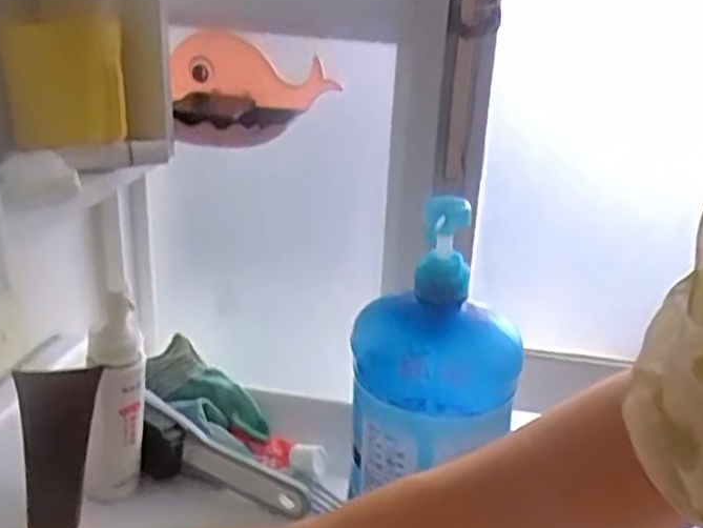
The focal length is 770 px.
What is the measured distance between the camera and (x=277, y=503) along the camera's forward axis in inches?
23.42

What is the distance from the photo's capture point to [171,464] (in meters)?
0.639

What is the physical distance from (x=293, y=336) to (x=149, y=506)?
0.245m

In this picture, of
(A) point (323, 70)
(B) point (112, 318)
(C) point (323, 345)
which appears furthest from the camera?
(C) point (323, 345)

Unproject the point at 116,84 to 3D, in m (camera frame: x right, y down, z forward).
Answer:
(-0.212, -0.162, 0.692)

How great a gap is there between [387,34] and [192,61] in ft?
0.620

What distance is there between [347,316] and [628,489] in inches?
17.81

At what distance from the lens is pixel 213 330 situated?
2.474 ft

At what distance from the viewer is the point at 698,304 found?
28.0 cm

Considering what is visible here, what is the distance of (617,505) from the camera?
0.387m

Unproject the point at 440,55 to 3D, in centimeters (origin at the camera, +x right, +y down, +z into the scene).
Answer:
(7.7, -18.0, 66.3)

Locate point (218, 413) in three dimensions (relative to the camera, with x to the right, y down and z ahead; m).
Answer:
(-0.115, 0.129, 0.660)

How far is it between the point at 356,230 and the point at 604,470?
431 mm

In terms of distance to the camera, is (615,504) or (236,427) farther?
(236,427)

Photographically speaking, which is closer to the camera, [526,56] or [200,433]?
[200,433]

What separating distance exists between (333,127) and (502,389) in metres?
0.314

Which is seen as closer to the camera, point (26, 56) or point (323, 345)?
point (26, 56)

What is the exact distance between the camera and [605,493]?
1.271 feet

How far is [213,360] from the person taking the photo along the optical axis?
770mm

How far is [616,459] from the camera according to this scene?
0.390 meters

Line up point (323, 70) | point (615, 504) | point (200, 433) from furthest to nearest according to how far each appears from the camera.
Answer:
1. point (323, 70)
2. point (200, 433)
3. point (615, 504)

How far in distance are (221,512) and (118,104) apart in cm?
38.9

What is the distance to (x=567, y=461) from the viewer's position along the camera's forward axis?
15.45 inches
